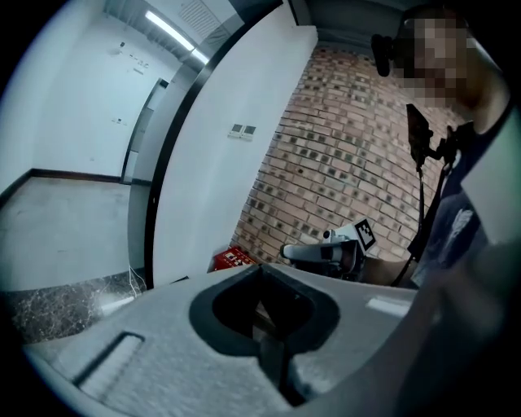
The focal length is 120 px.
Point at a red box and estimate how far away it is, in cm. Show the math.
Location: (235, 258)
Edges: (212, 260), (248, 254)
Size in pixels = sqrt((248 - 212)^2 + (260 - 254)^2) = 36 px
True size: about 23.9 cm
Distance from the camera = focal length * true size / size in pixels = 120 * 23.9 / 36 = 79.7 cm
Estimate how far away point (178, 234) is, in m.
0.672
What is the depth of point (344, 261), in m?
0.180
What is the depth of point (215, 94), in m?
0.476
